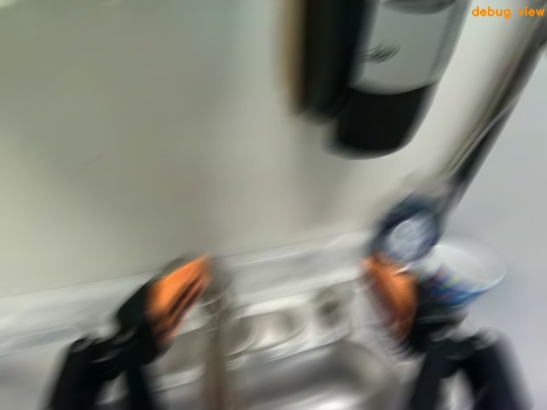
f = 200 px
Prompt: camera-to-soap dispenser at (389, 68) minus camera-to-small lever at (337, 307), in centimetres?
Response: -17.4 centimeters, approximately.

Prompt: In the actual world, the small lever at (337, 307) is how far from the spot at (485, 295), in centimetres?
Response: Approximately 24.0 centimeters.

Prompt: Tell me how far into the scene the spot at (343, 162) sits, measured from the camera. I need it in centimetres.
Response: 32.6 centimeters or so.

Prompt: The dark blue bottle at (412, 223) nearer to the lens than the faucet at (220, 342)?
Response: No

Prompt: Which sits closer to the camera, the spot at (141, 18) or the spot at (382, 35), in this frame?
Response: That's the spot at (382, 35).

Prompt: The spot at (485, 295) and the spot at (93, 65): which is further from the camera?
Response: It would be the spot at (485, 295).

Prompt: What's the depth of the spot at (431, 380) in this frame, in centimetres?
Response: 8.3 centimeters, roughly.

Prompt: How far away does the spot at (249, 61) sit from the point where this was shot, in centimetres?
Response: I'd say 21.6 centimeters.

